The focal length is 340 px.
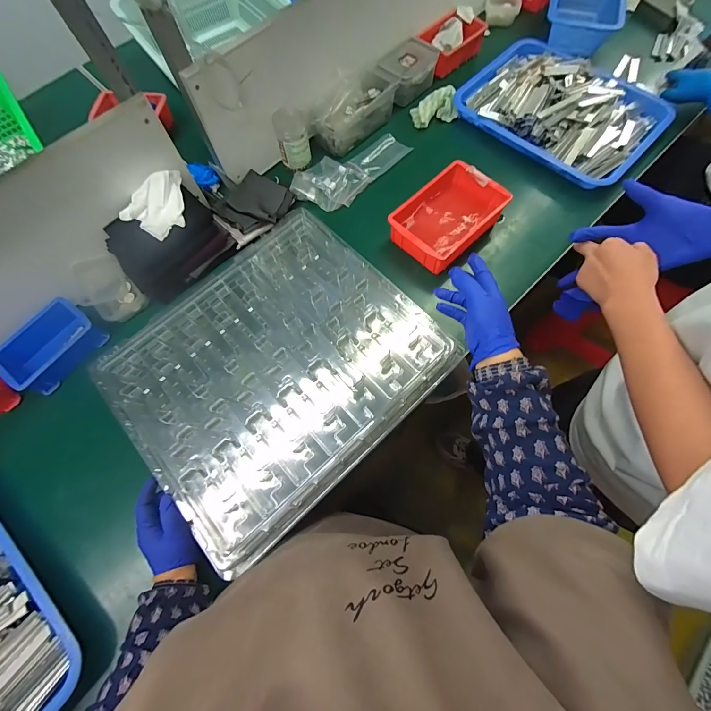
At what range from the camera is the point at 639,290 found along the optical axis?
413mm

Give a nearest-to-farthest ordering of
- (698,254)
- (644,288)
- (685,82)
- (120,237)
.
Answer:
(644,288) < (698,254) < (120,237) < (685,82)

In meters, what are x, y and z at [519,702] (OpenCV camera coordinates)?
(0.080, 0.170, 0.164)

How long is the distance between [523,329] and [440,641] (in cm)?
110.6

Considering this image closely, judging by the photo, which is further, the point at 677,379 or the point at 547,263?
the point at 547,263

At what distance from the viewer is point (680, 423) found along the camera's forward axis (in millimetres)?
300

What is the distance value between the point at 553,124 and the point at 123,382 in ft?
3.028

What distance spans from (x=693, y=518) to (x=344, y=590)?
9.52 inches

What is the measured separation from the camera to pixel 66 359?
57.0 cm

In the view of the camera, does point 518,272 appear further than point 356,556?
Yes

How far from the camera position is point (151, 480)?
479 mm

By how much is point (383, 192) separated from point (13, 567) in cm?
85.7

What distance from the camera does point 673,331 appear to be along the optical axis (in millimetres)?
369

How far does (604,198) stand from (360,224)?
0.486 meters

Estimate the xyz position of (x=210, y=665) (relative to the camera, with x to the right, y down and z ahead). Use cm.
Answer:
(-10.5, 22.5, 24.3)

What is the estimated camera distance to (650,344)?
36.0cm

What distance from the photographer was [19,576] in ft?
1.539

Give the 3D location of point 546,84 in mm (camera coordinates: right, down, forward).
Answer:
(396, -563, 696)

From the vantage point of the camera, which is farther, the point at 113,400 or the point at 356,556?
the point at 113,400

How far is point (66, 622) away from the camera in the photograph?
1.497ft

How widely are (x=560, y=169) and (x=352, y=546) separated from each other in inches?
30.92

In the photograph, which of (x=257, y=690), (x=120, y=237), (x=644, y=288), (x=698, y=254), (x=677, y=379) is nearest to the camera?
(x=257, y=690)

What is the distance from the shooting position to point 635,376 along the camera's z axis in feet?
1.175
